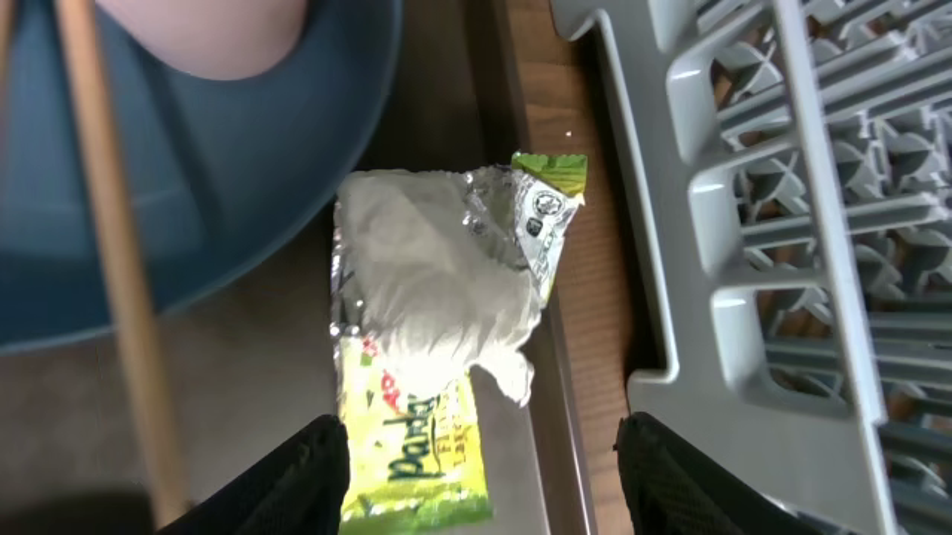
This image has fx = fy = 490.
Operator: How much does the wrist need to advance for the fingertips to be even with the large round blue plate located at column 225, row 165 (inches)?
Robot: I'd say 3.7 in.
Operator: What is the distance between the camera and the thin wooden chopstick located at column 121, row 283 (inches)?
Robot: About 4.5 in.
Operator: What's the depth of the crinkled yellow-green wrapper located at column 409, row 452 in this frame (inches)?
Robot: The crinkled yellow-green wrapper located at column 409, row 452 sits about 6.7 in away.
Operator: Gripper-to-thin wooden chopstick located at column 121, row 283 alignment offset, please. Answer in inches.
Robot: Needs 3.3 in left and 0.8 in up to point at the thin wooden chopstick located at column 121, row 283.
Operator: If I wanted my jaws lined up with the crinkled yellow-green wrapper located at column 409, row 452, how far would I slide sideways (inches)?
Robot: 0.9 in left or so.
Operator: Please report the up or down distance, in the wrist camera image, between the gripper's pointing line and the crinkled yellow-green wrapper located at column 409, row 452. Answer in inches.
Robot: Looks like 2.4 in down.
Operator: Is the large round blue plate located at column 225, row 165 on the left or right of the gripper as seen in the photo?
Robot: From what I can see, left.
